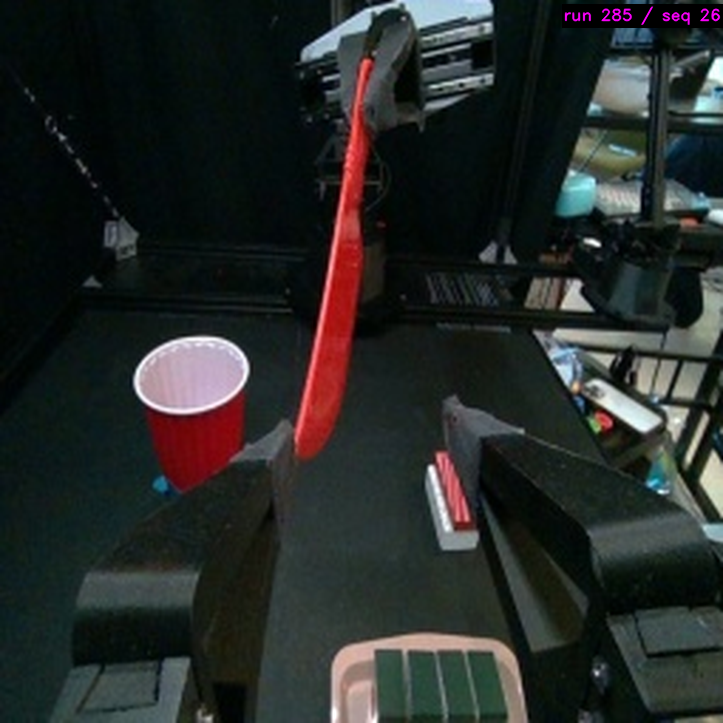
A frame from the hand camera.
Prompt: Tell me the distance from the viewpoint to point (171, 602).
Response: 6.9 centimetres

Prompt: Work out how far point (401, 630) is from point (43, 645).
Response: 29.5 centimetres

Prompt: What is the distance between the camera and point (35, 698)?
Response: 33.3 centimetres

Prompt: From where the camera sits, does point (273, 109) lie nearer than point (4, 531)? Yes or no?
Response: no

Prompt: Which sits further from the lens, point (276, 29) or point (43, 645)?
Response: point (276, 29)

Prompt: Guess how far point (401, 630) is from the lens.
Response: 39.0 centimetres

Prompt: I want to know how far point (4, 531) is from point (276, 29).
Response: 70.9 centimetres

